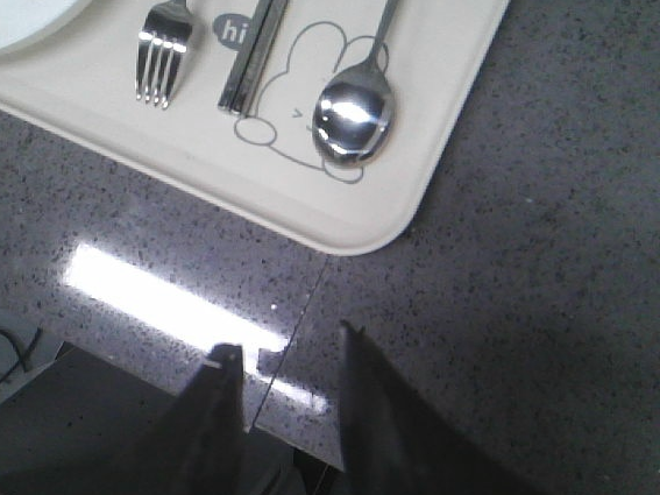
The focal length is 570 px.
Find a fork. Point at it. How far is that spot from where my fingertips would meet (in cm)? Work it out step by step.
Where the fingertips would meet: pixel (298, 383), depth ≈ 11.7 cm
Fork: pixel (164, 35), depth ≈ 27.6 cm
Ahead = object depth − fingertip depth = 27.6 − 11.7 = 15.9 cm
Right of the fingertips ≈ -6.0 cm
Down from the fingertips ≈ -12.3 cm
Distance = √(ahead² + right² + down²) = √(15.9² + (-6.0)² + (-12.3)²) = 21.0 cm
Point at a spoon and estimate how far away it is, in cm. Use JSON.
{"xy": [353, 112], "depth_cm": 26.3}
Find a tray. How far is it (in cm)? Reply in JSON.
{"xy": [257, 167], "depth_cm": 27.8}
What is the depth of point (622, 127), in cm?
26.1
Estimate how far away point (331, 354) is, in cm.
26.4
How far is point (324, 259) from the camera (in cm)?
27.0
